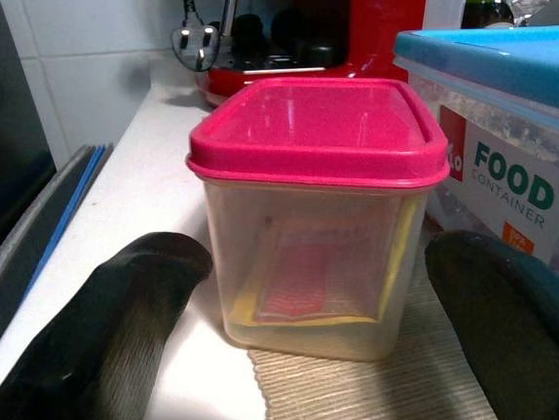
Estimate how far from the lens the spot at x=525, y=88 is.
9.8 centimeters.

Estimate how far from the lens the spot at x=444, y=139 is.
9.6 centimeters.

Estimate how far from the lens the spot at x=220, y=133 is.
10.6 centimeters.

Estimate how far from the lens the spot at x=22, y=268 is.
30.9 centimeters.

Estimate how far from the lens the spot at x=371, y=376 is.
11.5 centimeters.

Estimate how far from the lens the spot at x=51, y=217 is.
37.9 centimeters.

